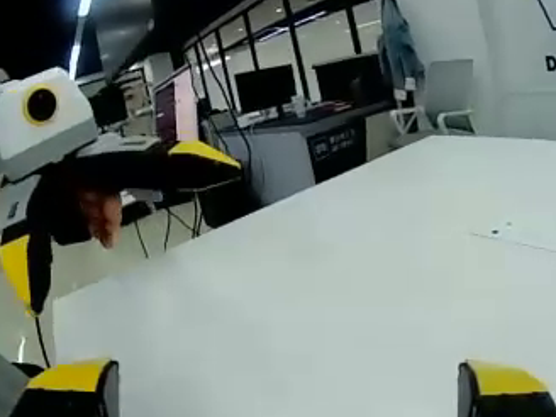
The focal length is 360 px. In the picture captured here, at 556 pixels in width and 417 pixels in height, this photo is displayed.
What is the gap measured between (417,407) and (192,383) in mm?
216

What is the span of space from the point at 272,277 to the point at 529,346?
1.143ft

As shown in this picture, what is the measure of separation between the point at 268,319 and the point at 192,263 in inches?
9.44

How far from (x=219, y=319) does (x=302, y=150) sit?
1913 millimetres

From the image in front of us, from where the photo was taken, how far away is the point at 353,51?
354.6 cm

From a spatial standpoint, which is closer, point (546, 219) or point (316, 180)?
point (546, 219)

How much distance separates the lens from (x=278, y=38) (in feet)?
14.055

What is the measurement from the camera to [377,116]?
7.840 ft

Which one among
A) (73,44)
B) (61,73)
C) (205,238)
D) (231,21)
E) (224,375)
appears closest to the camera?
(61,73)

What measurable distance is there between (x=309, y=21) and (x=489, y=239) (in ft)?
13.321

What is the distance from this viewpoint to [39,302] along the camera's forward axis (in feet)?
0.467

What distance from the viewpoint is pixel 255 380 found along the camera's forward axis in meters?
0.317

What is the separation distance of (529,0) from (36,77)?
2.563 meters

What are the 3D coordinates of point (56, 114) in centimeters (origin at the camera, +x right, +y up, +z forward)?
(-15.3, 6.4, 20.8)

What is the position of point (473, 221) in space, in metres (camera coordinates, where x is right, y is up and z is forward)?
(0.306, -0.022, 0.504)

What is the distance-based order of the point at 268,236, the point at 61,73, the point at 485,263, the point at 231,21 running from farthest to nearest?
the point at 231,21, the point at 268,236, the point at 485,263, the point at 61,73

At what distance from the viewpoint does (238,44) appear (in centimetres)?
479.9

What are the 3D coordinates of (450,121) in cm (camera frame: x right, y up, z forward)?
(102.0, 51.2, 191.2)

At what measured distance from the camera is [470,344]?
0.283 metres

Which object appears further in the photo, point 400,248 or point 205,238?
point 205,238

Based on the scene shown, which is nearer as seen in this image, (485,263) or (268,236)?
(485,263)

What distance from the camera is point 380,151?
2.491 metres

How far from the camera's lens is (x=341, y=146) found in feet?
7.782
